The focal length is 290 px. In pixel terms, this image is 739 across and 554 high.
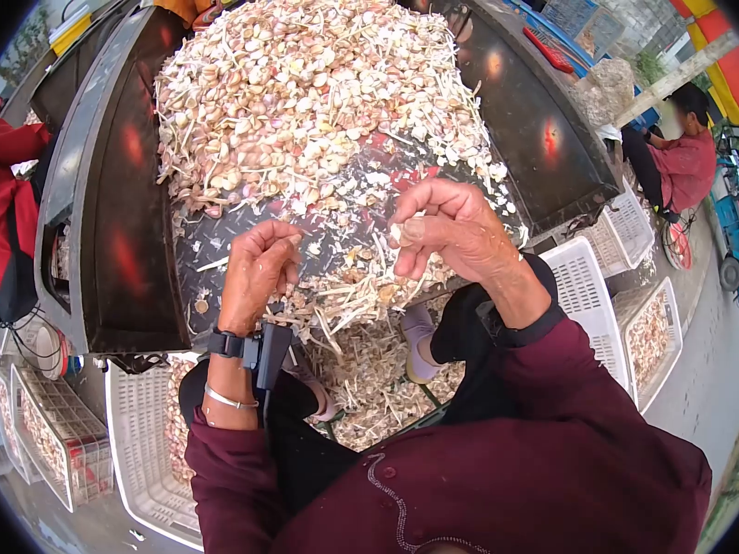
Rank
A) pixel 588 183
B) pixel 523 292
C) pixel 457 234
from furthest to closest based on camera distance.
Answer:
pixel 588 183, pixel 523 292, pixel 457 234

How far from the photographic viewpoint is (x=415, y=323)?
0.78 metres

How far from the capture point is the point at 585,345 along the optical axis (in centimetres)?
25.5

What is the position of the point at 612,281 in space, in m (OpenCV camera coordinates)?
(1.115, 0.023, 0.954)

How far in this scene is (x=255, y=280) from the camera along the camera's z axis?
0.28 metres

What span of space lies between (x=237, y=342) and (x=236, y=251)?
0.10 metres

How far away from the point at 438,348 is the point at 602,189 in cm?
48.3

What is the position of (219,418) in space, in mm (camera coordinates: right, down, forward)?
(-159, 149, 243)

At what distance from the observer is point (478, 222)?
0.23 meters

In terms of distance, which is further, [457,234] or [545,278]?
[545,278]

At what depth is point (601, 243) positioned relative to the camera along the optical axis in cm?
77.9

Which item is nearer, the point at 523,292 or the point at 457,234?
the point at 457,234

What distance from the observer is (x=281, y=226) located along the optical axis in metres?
0.32

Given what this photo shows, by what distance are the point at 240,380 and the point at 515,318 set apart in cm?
30.2

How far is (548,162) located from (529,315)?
1.004 ft

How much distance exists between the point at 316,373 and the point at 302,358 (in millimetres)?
58

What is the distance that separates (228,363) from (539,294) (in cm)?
33.2

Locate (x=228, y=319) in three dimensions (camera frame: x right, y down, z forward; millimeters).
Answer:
(-144, 44, 264)

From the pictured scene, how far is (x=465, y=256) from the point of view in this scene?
0.757 feet

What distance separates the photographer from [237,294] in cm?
27.0

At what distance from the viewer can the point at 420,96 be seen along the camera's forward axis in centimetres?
49.2

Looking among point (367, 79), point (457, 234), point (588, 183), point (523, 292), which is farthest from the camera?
point (367, 79)

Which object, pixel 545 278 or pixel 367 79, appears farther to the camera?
pixel 367 79
